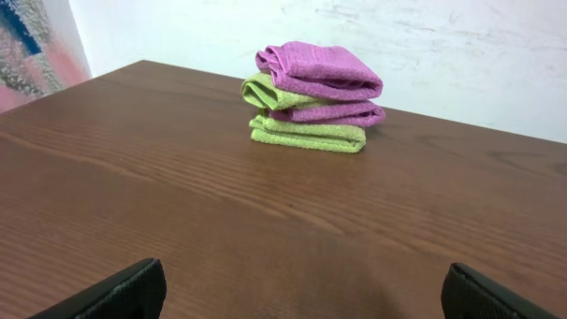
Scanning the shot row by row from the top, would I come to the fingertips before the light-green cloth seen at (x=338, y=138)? nope
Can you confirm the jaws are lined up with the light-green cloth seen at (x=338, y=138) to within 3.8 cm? nope
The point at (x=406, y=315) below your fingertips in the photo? yep
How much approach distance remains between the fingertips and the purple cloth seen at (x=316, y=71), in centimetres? around 31.1 cm
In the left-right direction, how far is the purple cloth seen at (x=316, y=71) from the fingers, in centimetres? 1.8 cm right
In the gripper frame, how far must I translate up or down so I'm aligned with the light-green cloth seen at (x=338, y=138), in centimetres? 7.8 cm down
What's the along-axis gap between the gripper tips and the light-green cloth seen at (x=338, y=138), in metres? around 0.331 m
